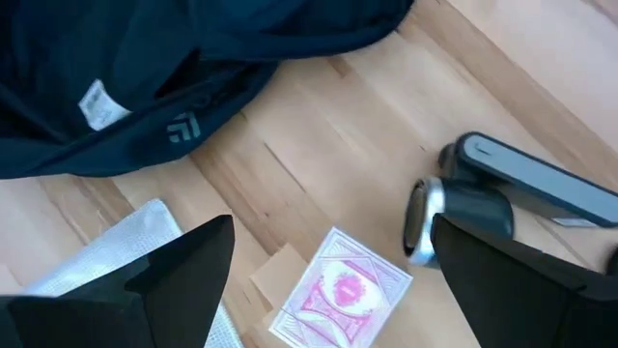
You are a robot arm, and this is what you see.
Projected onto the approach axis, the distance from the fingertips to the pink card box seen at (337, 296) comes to 8.2cm.
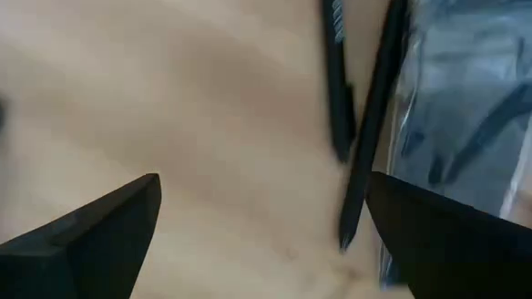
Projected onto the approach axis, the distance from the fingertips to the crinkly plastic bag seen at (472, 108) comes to 4.9cm.
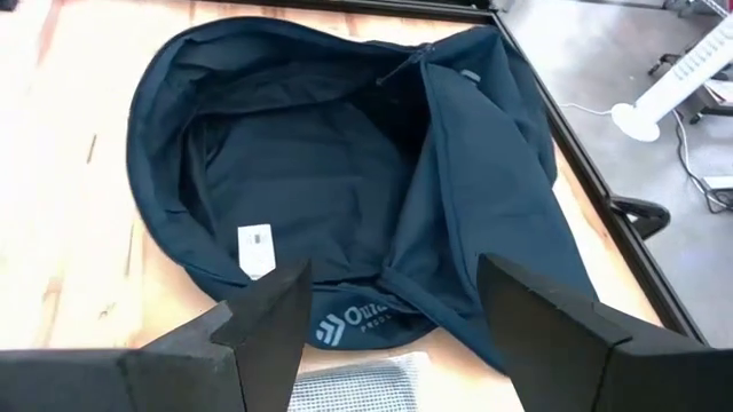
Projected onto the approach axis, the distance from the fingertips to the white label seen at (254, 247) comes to 22.7cm.
